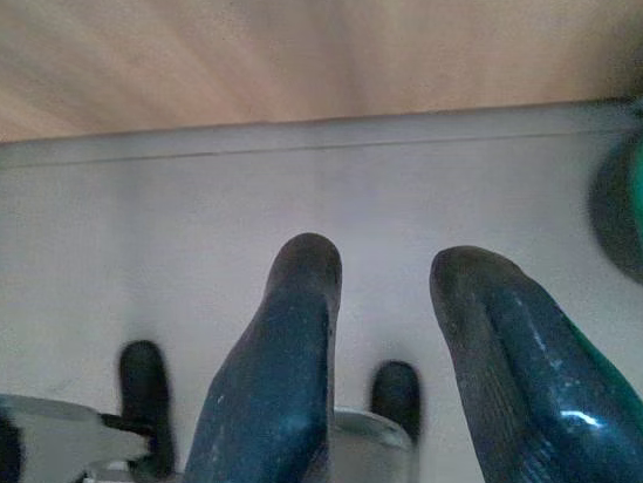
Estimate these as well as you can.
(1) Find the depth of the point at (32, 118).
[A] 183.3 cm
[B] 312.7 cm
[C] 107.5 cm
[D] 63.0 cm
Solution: [D]
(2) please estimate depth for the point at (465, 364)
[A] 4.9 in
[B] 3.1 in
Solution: [B]
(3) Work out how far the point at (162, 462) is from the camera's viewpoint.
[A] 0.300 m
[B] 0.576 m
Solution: [B]
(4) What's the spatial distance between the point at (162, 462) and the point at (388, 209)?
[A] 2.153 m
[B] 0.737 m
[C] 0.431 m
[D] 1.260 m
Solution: [C]
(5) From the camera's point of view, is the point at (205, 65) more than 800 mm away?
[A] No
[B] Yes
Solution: [A]
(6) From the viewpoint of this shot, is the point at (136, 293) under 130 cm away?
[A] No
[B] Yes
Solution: [B]
